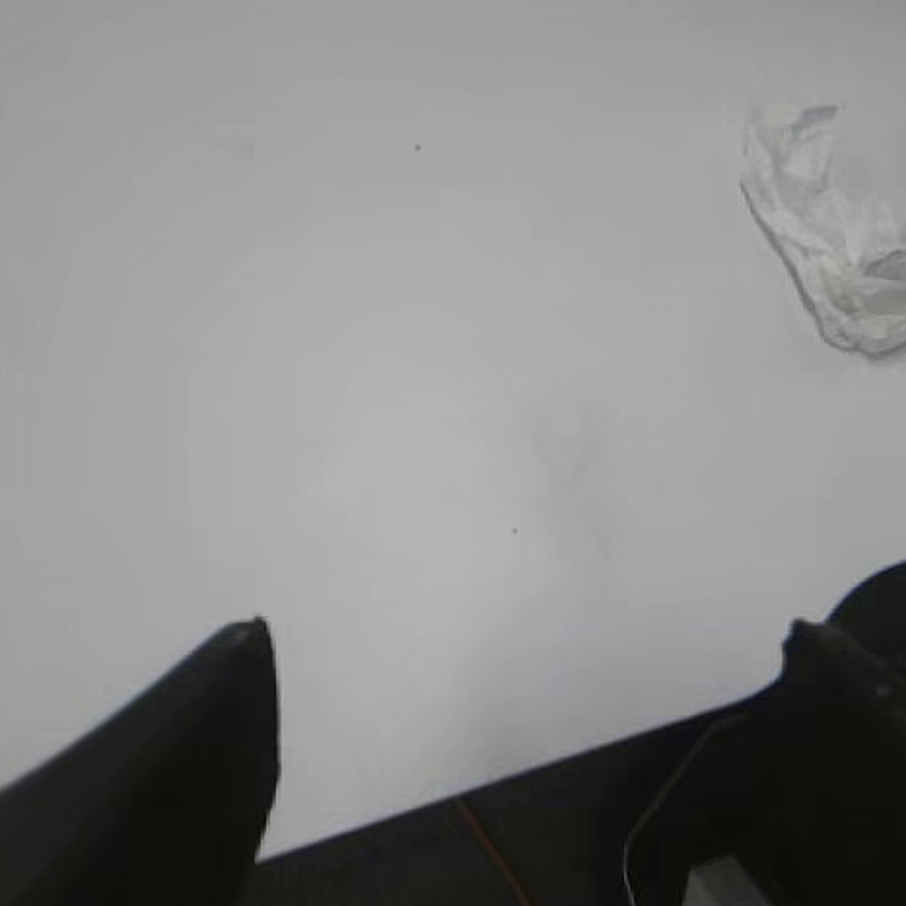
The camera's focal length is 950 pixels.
The tissue seen at 868,282 is on the left or the right of the end effector?
Options: left | right
Answer: right
Project the fingertip-to-tissue seen at 868,282 vector onto the approach axis: how long is it?
Options: 1.7 in | 9.2 in | 3.0 in | 5.2 in
Answer: 9.2 in
